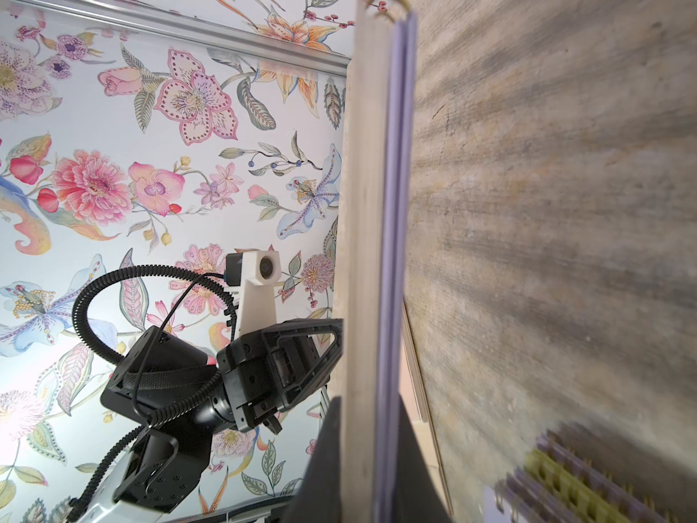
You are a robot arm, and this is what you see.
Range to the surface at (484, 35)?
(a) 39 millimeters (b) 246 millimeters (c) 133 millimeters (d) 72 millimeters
b

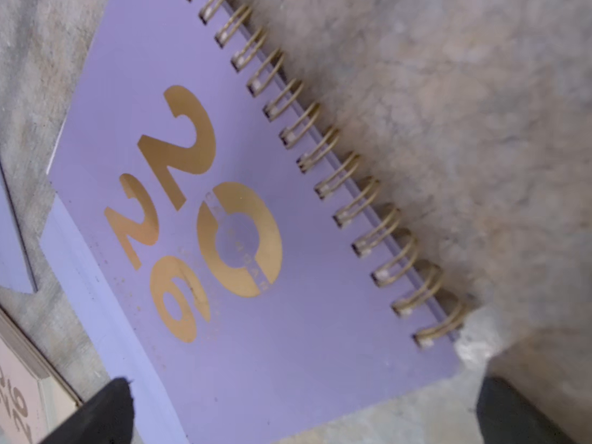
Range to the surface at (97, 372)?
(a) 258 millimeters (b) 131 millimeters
a

